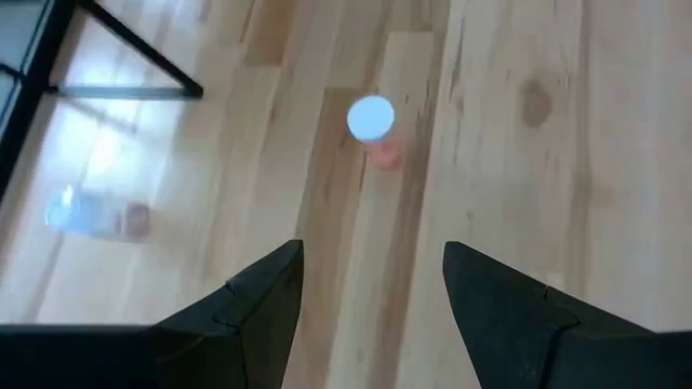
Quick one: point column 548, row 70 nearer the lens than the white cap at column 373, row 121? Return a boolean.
false
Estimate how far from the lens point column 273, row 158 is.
about 27.8 centimeters
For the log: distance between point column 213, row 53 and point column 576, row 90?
about 29.6 centimeters
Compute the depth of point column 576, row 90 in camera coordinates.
about 22.9 centimeters
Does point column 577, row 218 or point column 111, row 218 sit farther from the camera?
point column 111, row 218
